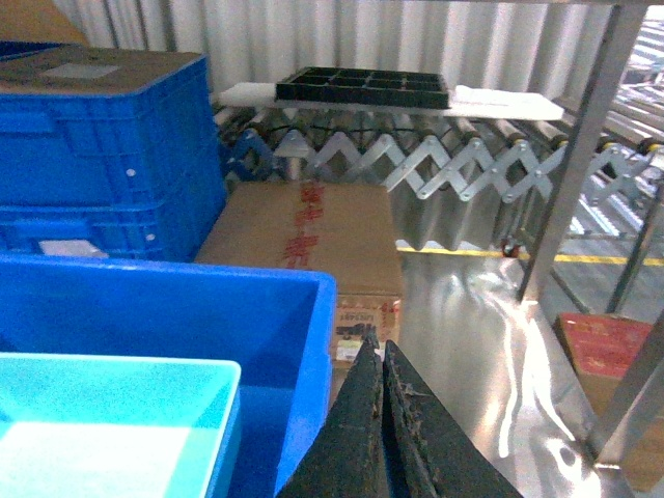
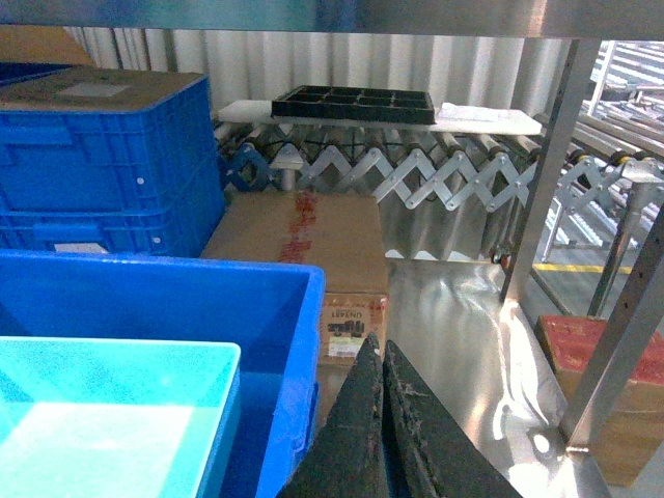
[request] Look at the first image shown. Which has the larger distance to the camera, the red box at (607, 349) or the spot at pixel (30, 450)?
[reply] the red box at (607, 349)
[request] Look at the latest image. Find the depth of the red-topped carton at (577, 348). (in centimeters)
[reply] 97.3 centimeters
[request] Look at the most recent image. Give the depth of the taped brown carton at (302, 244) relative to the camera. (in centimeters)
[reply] 86.7 centimeters
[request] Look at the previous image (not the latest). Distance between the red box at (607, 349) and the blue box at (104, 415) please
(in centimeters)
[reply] 97.5 centimeters
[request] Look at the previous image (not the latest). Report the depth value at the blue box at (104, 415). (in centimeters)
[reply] 44.6 centimeters
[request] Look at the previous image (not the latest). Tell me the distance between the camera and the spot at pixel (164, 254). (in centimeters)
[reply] 65.5 centimeters
